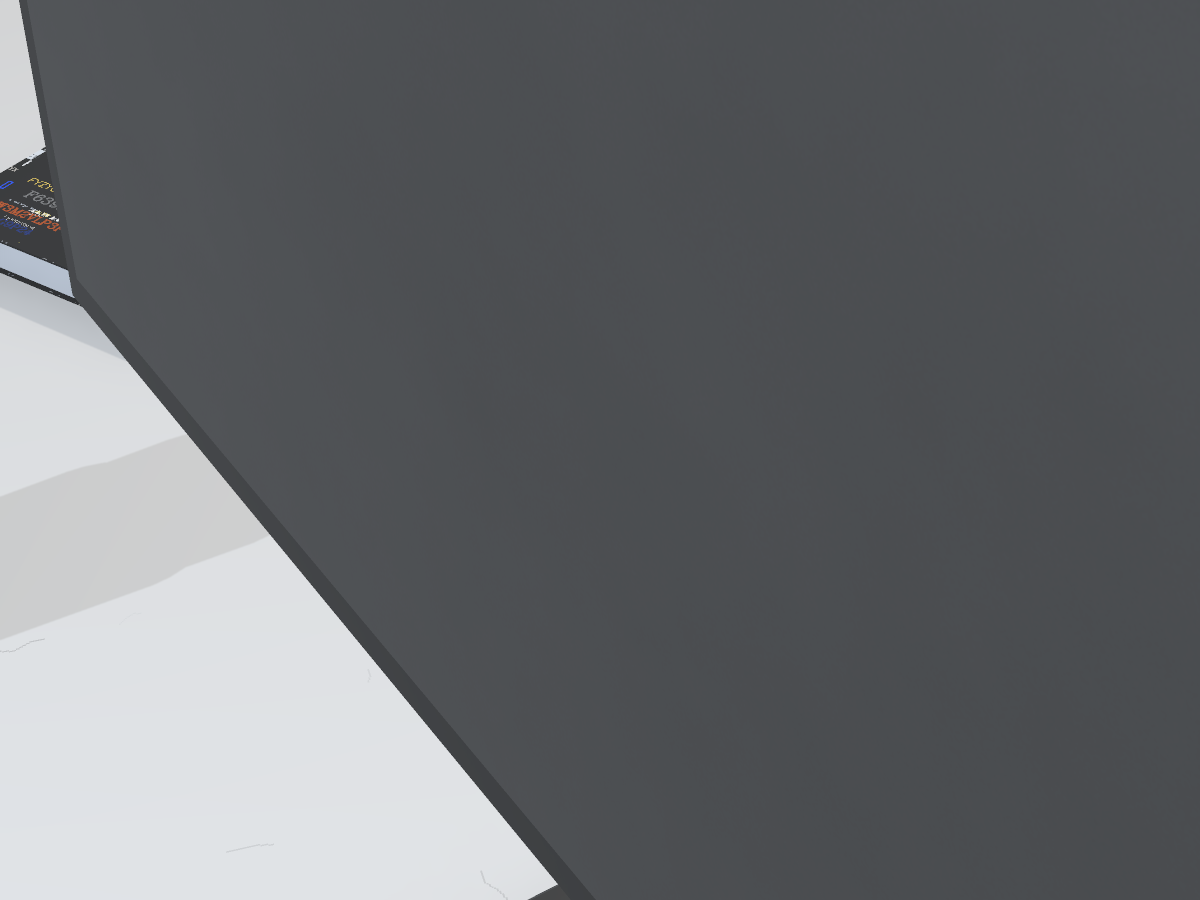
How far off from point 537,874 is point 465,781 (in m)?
0.043

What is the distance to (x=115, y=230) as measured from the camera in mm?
577

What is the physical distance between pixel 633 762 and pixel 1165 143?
206 millimetres

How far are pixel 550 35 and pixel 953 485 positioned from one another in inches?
4.06

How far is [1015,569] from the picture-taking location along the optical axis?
27.5cm

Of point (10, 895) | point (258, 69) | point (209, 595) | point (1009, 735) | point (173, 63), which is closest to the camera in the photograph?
point (1009, 735)

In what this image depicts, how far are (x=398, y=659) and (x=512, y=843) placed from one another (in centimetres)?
14.5

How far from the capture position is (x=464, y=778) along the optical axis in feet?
2.117

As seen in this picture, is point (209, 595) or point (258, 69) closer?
point (258, 69)

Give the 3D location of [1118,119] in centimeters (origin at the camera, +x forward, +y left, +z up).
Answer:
(23.0, -5.7, 3.6)

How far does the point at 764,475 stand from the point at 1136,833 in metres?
0.081

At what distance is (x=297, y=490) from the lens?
1.704 ft

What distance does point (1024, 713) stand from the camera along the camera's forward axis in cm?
28.4

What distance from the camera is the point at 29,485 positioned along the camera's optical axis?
2.487 feet

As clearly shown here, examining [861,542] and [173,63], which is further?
[173,63]

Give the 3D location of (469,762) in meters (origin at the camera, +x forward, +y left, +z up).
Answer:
(0.482, 0.030, -0.072)

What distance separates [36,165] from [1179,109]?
29.64 inches

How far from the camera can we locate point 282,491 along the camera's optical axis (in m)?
0.530

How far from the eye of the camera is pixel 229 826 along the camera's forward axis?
630mm

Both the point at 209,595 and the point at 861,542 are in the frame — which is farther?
the point at 209,595

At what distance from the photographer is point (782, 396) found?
31.0cm

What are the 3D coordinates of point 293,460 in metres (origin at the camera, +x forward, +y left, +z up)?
(0.514, 0.075, -0.003)

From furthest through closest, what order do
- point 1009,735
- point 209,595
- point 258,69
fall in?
point 209,595 > point 258,69 > point 1009,735
